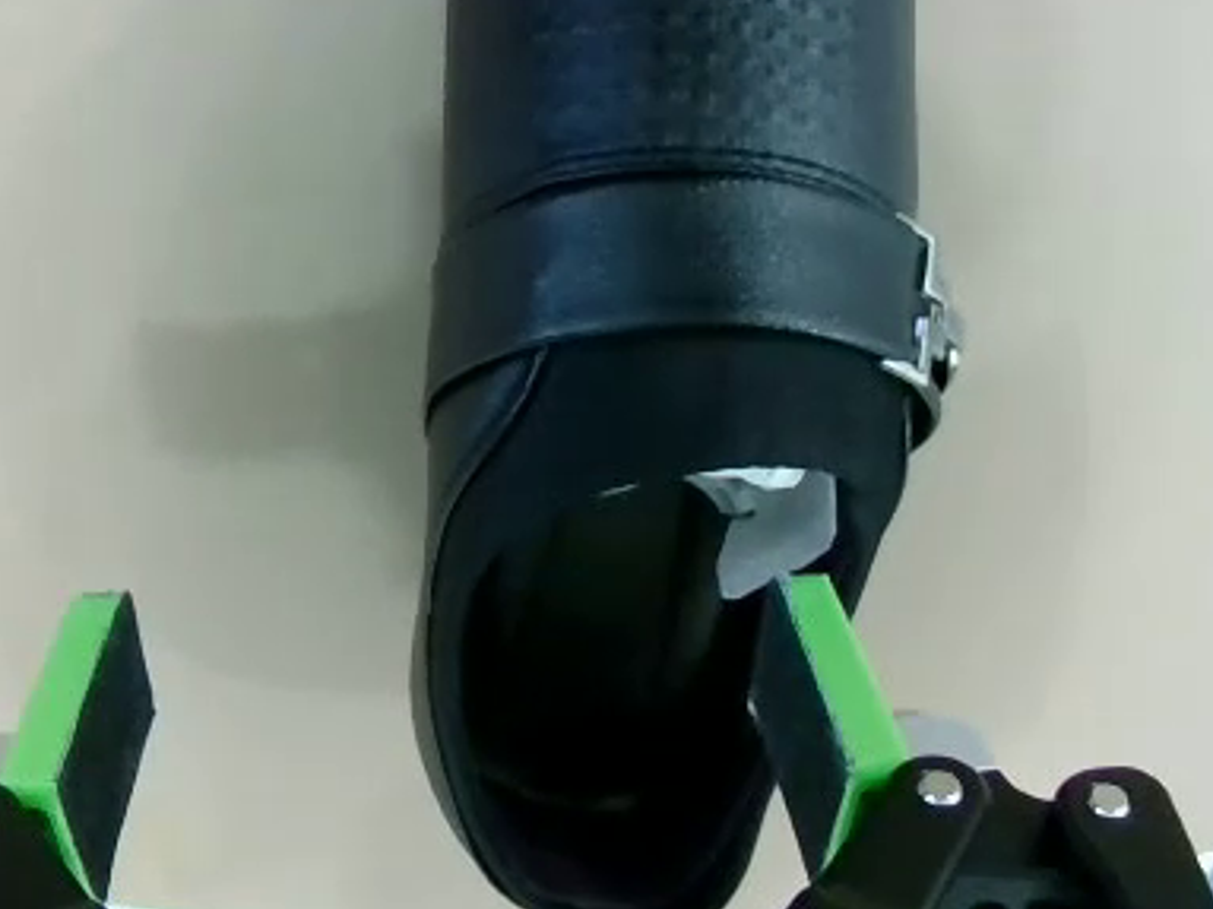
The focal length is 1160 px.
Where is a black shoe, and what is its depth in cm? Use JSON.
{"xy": [679, 267], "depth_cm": 14.5}
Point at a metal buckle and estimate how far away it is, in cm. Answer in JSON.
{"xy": [939, 330], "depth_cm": 15.4}
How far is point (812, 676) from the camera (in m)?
0.11
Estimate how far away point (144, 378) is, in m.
0.24
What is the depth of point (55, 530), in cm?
25.1
